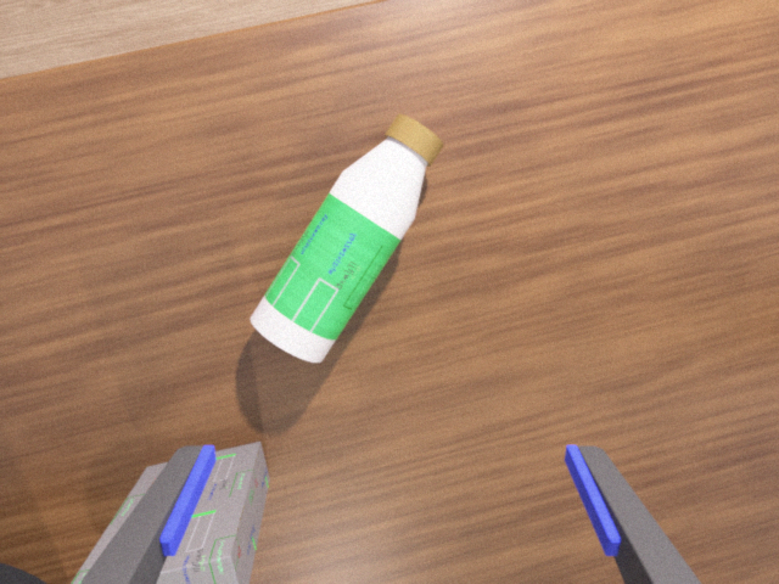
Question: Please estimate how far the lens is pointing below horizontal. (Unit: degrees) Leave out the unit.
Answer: 78

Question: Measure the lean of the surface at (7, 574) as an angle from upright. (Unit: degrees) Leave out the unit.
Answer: 7

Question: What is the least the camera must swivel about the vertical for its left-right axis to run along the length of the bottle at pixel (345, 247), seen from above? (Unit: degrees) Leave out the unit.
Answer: 57

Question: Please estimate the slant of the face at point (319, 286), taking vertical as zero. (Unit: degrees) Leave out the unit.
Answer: 84

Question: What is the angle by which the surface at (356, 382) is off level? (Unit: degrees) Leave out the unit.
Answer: 0

